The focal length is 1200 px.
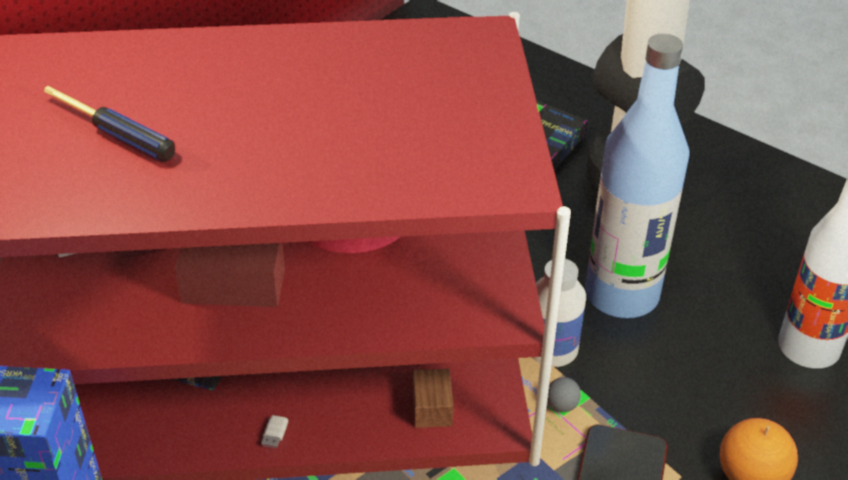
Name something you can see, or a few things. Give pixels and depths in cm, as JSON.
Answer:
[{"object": "screwdriver", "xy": [124, 129], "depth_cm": 90.1}, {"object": "ball", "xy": [563, 394], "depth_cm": 108.9}]

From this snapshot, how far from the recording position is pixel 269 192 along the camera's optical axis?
87.6cm

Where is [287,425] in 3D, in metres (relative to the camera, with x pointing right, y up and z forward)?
(-0.122, -0.166, 1.076)

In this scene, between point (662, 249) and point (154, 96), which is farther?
point (662, 249)

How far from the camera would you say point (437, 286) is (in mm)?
1006

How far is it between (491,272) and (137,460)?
0.350m

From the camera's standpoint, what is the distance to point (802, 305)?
3.660 ft

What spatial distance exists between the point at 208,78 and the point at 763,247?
2.062ft

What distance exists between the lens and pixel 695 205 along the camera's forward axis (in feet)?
4.341

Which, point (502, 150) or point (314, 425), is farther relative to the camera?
point (314, 425)

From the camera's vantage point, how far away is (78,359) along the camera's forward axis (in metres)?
0.945

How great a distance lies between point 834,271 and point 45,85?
0.695 m

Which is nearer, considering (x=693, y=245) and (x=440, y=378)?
(x=440, y=378)

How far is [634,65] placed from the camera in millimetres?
1229

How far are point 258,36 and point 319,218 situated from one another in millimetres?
239

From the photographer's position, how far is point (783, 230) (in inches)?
50.98

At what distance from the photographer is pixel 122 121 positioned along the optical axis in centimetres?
90.6

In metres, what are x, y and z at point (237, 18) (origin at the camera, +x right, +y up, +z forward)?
(-0.220, 0.262, 1.417)
